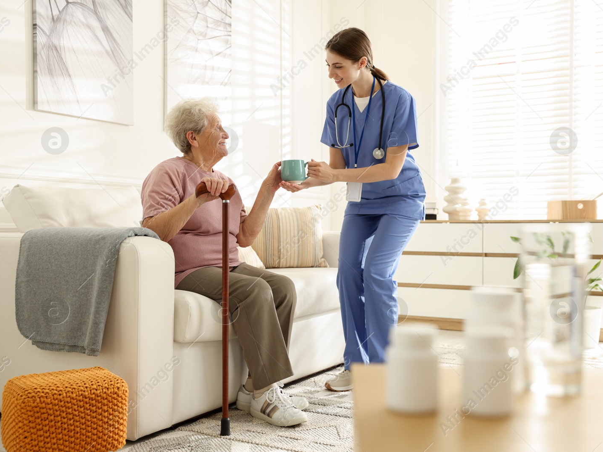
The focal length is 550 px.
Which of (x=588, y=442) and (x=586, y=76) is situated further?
(x=586, y=76)

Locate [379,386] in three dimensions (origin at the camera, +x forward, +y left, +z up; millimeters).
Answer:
(425, -61, -125)

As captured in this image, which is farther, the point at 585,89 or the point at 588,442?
the point at 585,89

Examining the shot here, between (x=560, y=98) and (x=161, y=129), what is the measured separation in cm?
280

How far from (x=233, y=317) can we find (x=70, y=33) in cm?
146

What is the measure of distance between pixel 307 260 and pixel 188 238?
1031 millimetres

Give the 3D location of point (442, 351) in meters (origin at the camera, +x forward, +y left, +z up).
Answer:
(0.38, -0.10, -0.09)

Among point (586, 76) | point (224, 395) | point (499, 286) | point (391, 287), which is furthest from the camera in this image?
point (586, 76)

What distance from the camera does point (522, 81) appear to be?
4.02m

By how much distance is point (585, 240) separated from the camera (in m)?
0.38

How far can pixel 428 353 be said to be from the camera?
1.19 feet

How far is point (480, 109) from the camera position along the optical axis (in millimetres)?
4156

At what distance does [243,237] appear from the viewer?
6.82ft

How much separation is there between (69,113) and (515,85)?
3.13 m

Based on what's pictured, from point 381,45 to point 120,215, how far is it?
3.18 meters

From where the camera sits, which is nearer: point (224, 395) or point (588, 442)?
point (588, 442)

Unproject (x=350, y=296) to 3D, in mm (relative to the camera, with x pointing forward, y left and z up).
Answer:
(2113, -190, -272)

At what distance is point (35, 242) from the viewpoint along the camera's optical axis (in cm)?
167

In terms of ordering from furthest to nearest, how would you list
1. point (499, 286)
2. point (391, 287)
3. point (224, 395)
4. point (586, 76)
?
1. point (586, 76)
2. point (391, 287)
3. point (224, 395)
4. point (499, 286)

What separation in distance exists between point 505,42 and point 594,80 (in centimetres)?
69

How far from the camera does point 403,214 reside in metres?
2.07

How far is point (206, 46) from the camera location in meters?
3.15

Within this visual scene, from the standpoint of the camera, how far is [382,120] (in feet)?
6.78
